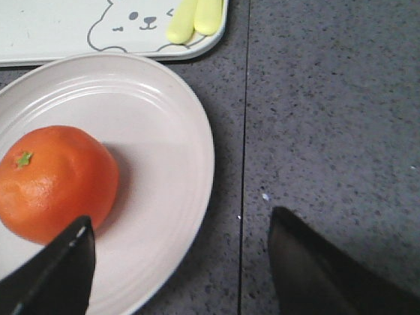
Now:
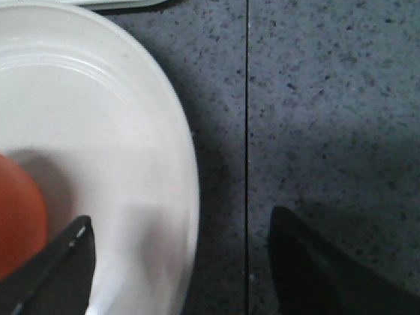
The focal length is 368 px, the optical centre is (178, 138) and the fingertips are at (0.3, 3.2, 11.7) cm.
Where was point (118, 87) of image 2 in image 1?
[163, 106]
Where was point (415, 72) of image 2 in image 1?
[348, 103]
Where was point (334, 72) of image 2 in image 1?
[299, 102]
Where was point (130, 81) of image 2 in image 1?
[172, 101]
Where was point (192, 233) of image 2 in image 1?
[207, 189]
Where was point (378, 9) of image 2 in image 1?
[327, 66]
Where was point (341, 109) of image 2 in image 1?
[303, 123]
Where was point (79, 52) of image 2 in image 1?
[139, 84]
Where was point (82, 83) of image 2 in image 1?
[139, 104]
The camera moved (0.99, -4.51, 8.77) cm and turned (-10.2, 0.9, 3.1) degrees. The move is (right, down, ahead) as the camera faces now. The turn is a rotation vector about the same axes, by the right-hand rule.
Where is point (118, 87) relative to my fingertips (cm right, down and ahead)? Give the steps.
Match in image 1: (163, 106)
Lens distortion: small
With the camera's turn undone = (163, 106) rotated by (10.2, -0.9, -3.1) degrees = (153, 39)
Disparity in y = 39 - 87 = -48 px
Pixels from centre = 39 - 138 = -99 px
Depth = (focal length × move down - pixels from centre × move ahead) / disparity = (368 × (-4.51) - (-99) × 8.77) / (-48) = (-1659.68 - (-868.23)) / (-48) = -791.45 / (-48) = 16.5 cm
Right of the camera = (x - centre x) × depth / focal length = (118 - 178) × 16.5 / 368 = -2.7 cm
Down from the camera = (y - centre y) × depth / focal length = (87 - 138) × 16.5 / 368 = -2.3 cm
Offset = (right, down, depth) - fingertips = (-2.7, -2.3, 16.5) - (0.3, 3.2, 11.7) = (-3.0, -5.5, 4.8) cm
Between the fingers? no
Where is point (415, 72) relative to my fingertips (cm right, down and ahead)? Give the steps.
Match in image 1: (348, 103)
Lens distortion: small
With the camera's turn undone = (348, 103) rotated by (10.2, -0.9, -3.1) degrees = (343, 26)
Disparity in x = 343 - 415 = -72 px
Pixels from centre = 343 - 178 = 165 px
Depth = (focal length × move right - pixels from centre × move ahead) / disparity = (368 × 0.99 - 165 × 8.77) / (-72) = (364.32 - 1447.05) / (-72) = -1082.73 / (-72) = 15.0 cm
Right of the camera = (x - centre x) × depth / focal length = (415 - 178) × 15.0 / 368 = 9.7 cm
Down from the camera = (y - centre y) × depth / focal length = (72 - 138) × 15.0 / 368 = -2.7 cm
Offset = (right, down, depth) - fingertips = (9.7, -2.7, 15.0) - (0.3, 3.2, 11.7) = (9.4, -5.9, 3.3) cm
Between the fingers? no
